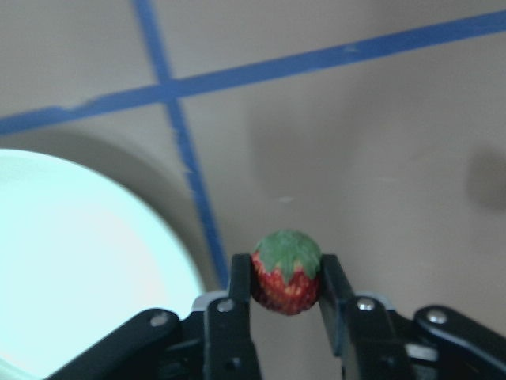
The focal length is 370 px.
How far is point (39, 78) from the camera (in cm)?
20.8
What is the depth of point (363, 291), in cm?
25.3
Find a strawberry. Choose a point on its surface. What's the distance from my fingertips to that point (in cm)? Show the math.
Where the fingertips would meet: pixel (285, 278), depth: about 15.9 cm
Strawberry: pixel (285, 257), depth: about 14.6 cm
Forward = object depth - fingertip depth = 14.6 - 15.9 = -1.3 cm
Right of the fingertips: about -0.1 cm
Down from the fingertips: about -1.1 cm
Straight-line distance = sqrt(forward^2 + right^2 + down^2) = sqrt((-1.3)^2 + (-0.1)^2 + (-1.1)^2) = 1.7 cm
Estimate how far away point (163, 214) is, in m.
0.234
